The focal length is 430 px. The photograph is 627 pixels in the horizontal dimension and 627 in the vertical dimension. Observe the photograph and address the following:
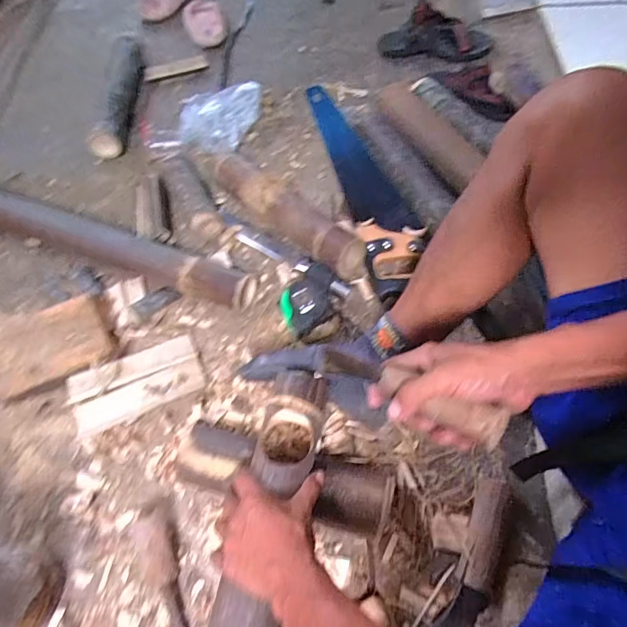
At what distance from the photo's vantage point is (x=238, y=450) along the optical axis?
56.1 cm

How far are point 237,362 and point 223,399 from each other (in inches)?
2.54

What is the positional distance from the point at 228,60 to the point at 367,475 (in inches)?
40.45

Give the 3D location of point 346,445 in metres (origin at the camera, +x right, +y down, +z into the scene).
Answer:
(0.046, 0.185, 0.604)

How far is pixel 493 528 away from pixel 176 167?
2.511 ft

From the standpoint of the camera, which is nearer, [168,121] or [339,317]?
[339,317]

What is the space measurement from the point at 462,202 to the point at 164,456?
51.4cm

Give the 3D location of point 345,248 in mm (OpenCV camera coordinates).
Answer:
(51, -104, 688)

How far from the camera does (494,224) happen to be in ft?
1.56

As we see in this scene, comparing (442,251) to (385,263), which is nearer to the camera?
(442,251)

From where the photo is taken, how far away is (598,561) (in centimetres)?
37.4

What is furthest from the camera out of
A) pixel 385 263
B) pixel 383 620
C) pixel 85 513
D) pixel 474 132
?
pixel 474 132

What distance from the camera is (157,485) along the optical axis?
1.945 feet

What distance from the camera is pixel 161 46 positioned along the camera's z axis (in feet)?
3.77

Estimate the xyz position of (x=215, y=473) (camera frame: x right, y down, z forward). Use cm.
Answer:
(-12.5, 20.5, 54.8)

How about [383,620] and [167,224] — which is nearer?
[383,620]

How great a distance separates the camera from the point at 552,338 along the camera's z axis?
13.97 inches

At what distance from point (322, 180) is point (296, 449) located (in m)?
0.51

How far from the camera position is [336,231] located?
2.237ft

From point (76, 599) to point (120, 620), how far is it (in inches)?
2.44

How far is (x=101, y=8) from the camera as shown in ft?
3.79

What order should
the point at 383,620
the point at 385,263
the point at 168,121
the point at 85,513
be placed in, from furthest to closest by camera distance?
the point at 168,121, the point at 385,263, the point at 85,513, the point at 383,620

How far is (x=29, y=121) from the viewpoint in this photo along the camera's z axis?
895 millimetres
